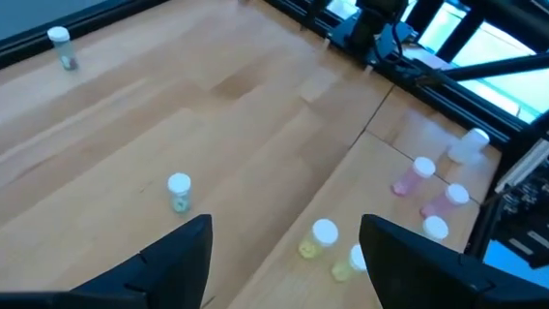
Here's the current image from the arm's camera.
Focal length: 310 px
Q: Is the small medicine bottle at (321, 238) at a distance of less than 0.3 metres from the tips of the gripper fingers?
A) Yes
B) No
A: A
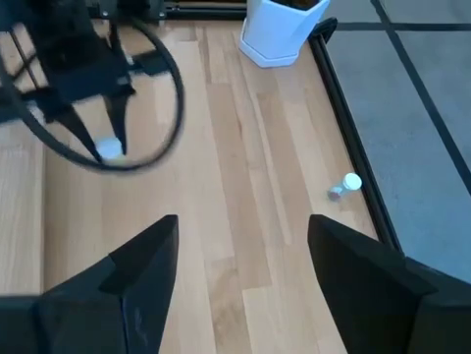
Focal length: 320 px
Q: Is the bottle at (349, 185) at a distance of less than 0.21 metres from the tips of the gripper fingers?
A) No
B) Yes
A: A
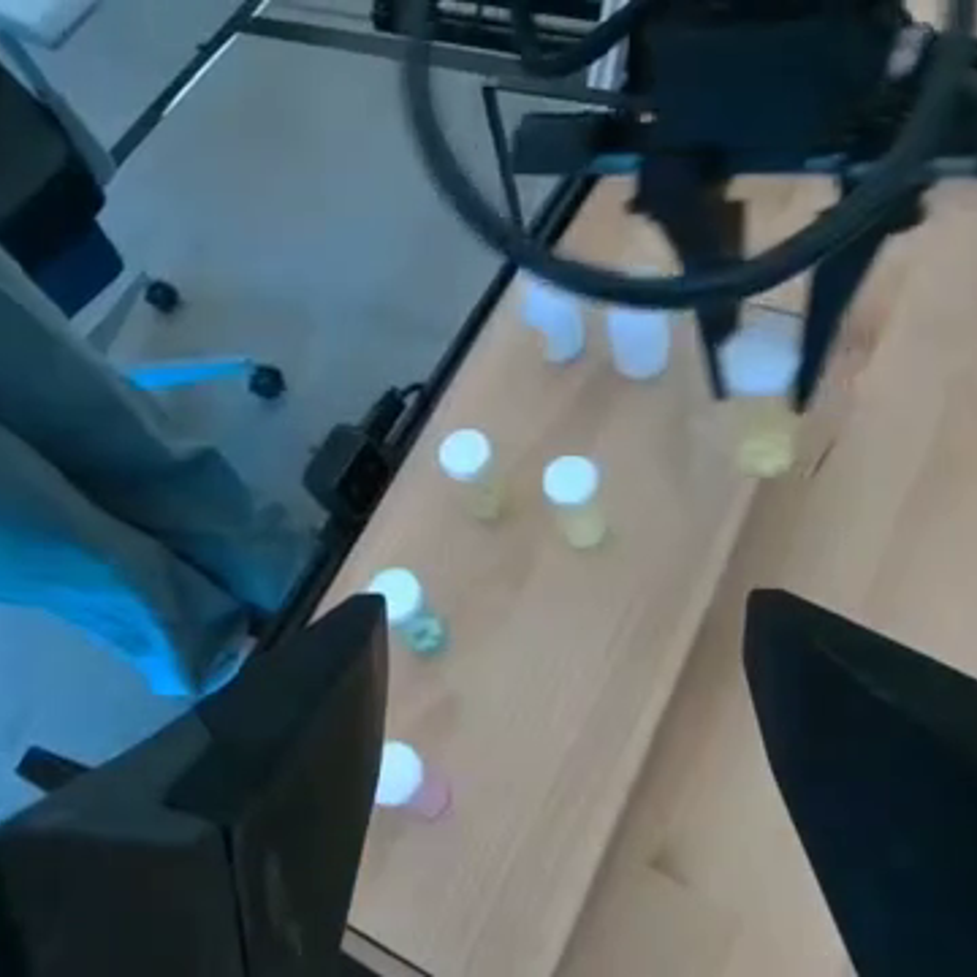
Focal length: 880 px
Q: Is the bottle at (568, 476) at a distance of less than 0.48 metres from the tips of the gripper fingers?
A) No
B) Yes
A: B
